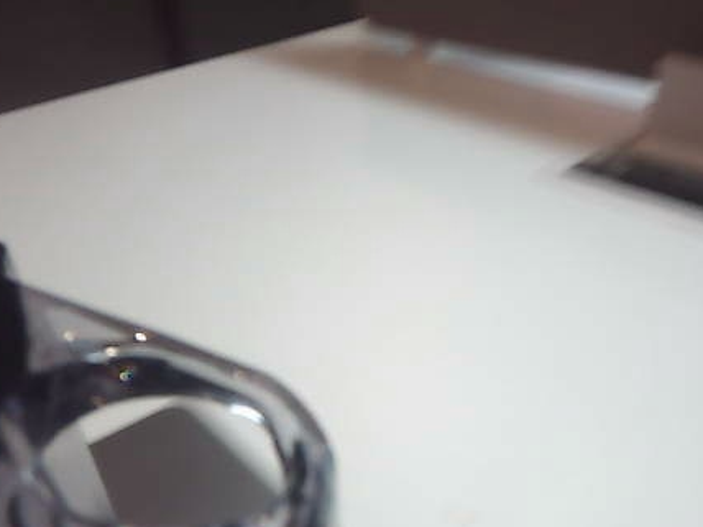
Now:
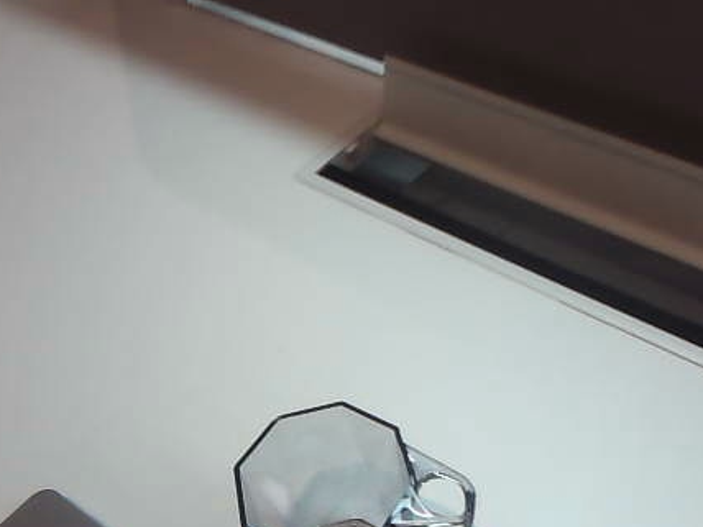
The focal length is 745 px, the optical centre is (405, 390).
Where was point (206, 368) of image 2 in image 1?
[413, 321]
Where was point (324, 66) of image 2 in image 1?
[575, 99]
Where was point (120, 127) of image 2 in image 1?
[351, 134]
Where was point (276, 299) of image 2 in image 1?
[510, 267]
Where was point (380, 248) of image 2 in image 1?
[646, 232]
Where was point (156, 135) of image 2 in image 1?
[387, 140]
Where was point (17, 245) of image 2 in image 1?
[223, 208]
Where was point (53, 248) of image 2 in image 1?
[259, 213]
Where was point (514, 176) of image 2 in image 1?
out of view
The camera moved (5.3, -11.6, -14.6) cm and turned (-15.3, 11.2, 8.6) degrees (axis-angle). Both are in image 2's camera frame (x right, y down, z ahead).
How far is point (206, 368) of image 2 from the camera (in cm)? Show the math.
Match in image 1: (413, 321)
Lens distortion: small
Corrected for the turn = (413, 321) rotated by (15.3, -11.2, -8.6) degrees = (234, 118)
Parallax in y = 118 - 368 = -250 px
Pixels from centre = 118 - 390 = -272 px
Depth = (focal length * move down - pixels from centre * move ahead) / parallax = (745 * (-11.6) - (-272) * (-14.6)) / (-250) = (-8642 - 3971.2) / (-250) = -12613.2 / (-250) = 50.5 cm
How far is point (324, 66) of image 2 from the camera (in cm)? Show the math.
Match in image 1: (575, 99)
Lens distortion: small
Corrected for the turn = (575, 99) rotated by (15.3, -11.2, -8.6) degrees = (374, -169)
Parallax in y = -169 - 66 = -235 px
Pixels from centre = -169 - 390 = -559 px
Depth = (focal length * move down - pixels from centre * move ahead) / parallax = (745 * (-11.6) - (-559) * (-14.6)) / (-235) = (-8642 - 8161.4) / (-235) = -16803.4 / (-235) = 71.5 cm
